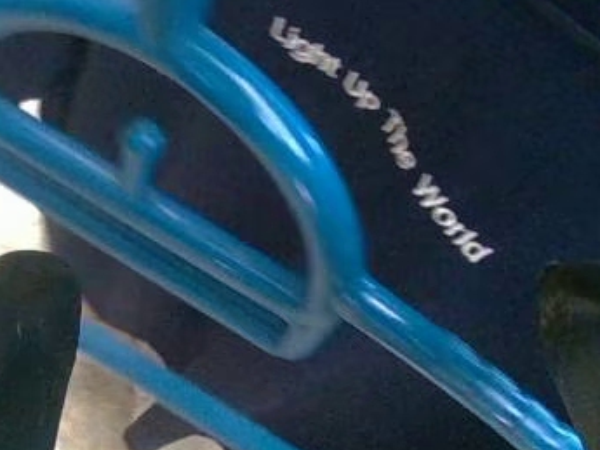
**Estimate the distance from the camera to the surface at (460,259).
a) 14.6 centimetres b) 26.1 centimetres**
b

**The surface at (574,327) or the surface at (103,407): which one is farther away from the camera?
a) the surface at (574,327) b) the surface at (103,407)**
b

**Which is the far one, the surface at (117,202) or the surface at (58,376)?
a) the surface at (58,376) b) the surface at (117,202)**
b

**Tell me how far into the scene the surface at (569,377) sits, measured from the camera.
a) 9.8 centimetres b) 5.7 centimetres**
a

